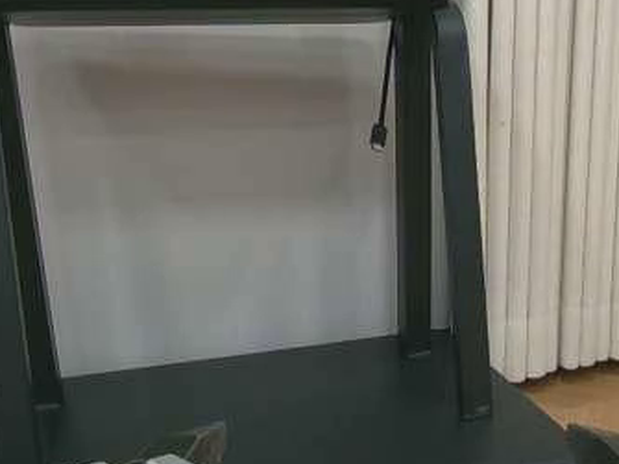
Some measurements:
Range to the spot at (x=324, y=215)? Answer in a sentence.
It's about 1123 mm away.
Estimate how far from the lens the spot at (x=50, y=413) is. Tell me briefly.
Looks like 939 mm.
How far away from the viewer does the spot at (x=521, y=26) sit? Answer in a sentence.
The spot at (x=521, y=26) sits about 988 mm away.
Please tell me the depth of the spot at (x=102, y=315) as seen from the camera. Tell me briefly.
Maybe 1067 mm.
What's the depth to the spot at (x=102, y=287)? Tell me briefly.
Roughly 1059 mm.
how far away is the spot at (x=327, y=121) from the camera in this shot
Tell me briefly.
1093 mm, roughly.
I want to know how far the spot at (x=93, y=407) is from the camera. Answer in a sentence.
It's 952 mm away.
